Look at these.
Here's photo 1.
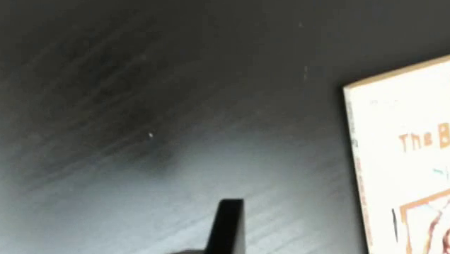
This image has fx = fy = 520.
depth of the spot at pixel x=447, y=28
22.4 cm.
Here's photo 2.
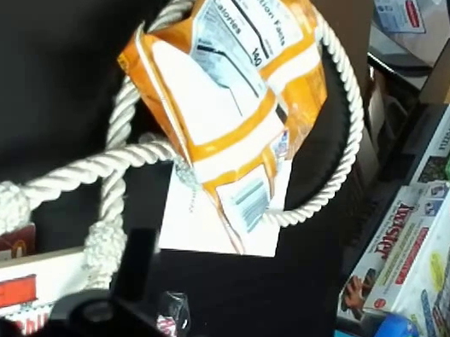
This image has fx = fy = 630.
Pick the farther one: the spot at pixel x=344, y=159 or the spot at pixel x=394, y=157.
The spot at pixel x=394, y=157.
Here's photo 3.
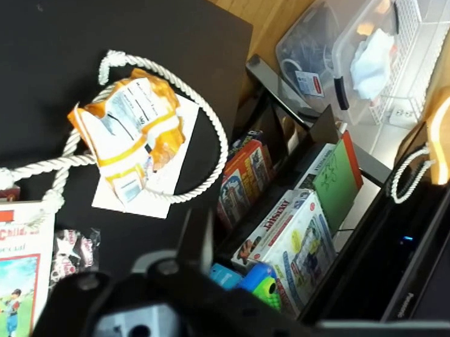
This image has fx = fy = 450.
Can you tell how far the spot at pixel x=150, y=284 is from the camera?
11.1 cm.
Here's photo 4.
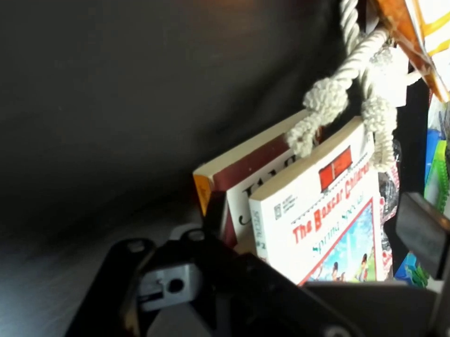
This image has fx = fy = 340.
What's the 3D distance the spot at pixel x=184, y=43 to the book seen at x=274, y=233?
9.4 cm.
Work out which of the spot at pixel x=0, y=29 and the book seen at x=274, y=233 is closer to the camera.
The spot at pixel x=0, y=29.
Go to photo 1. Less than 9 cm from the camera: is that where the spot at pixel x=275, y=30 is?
No.
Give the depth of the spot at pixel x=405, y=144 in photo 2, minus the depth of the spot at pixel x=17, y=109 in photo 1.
92.7 cm.
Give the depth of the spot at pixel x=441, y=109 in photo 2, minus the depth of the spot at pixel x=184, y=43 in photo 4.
96.2 cm.
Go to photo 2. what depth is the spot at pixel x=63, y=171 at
28.9 cm.
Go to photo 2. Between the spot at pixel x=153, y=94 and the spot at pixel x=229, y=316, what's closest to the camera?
The spot at pixel x=153, y=94.
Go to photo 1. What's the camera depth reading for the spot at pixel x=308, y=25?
20.5 cm.
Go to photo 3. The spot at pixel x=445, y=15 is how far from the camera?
185.4 cm.
